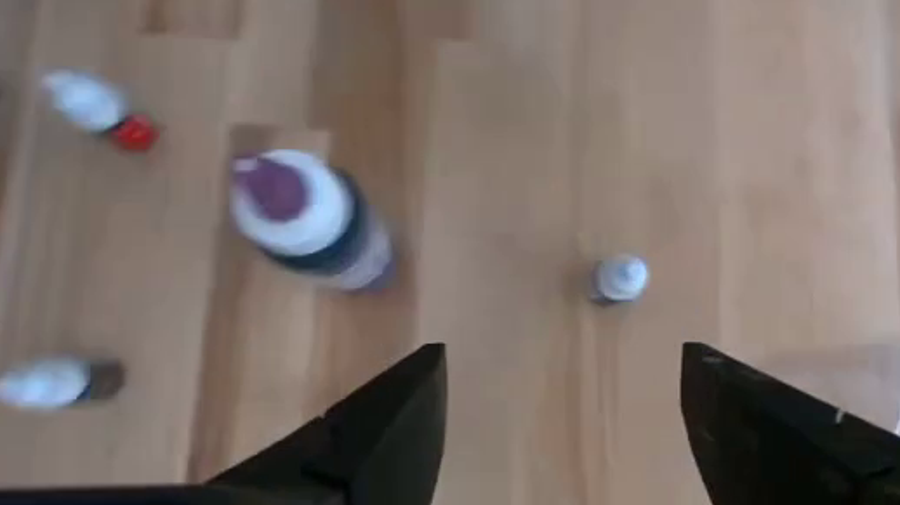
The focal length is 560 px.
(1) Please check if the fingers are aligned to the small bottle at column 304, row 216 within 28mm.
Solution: no
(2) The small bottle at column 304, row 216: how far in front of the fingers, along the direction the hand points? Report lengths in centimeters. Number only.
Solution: 4.8
